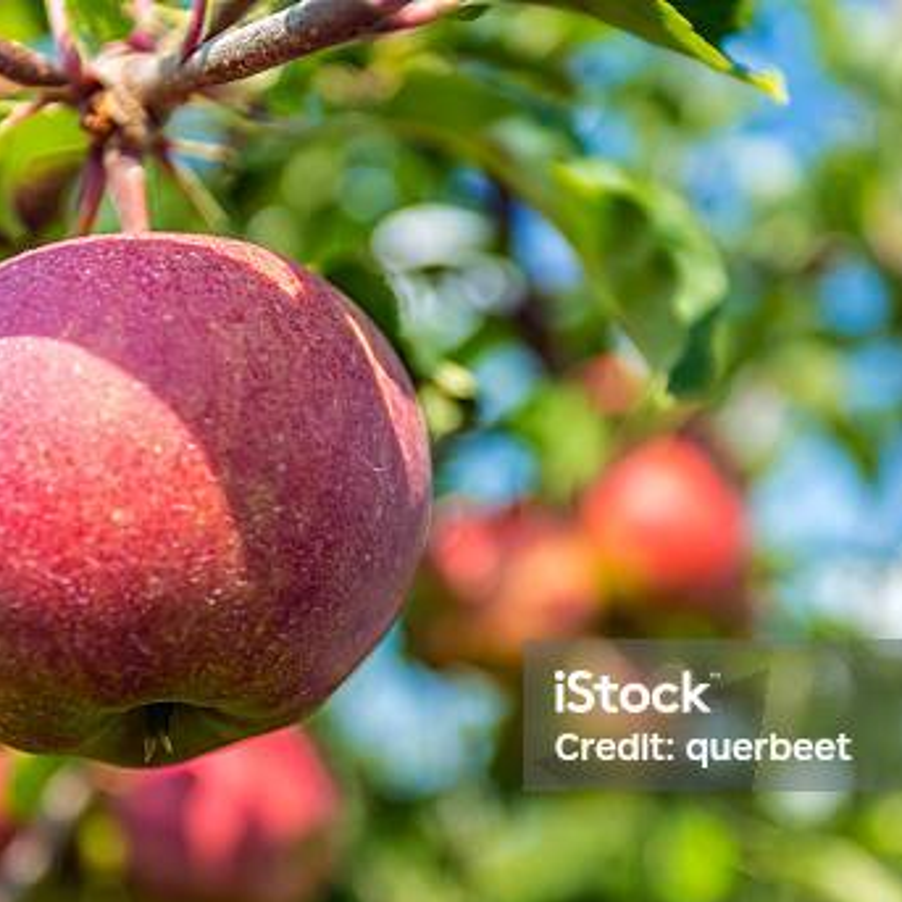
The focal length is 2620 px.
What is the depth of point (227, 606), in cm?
38.3
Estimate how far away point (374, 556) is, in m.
0.39
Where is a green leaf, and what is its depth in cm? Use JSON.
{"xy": [579, 203], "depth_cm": 49.5}
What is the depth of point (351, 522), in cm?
38.7
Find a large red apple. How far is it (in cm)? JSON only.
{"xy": [140, 498], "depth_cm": 37.9}
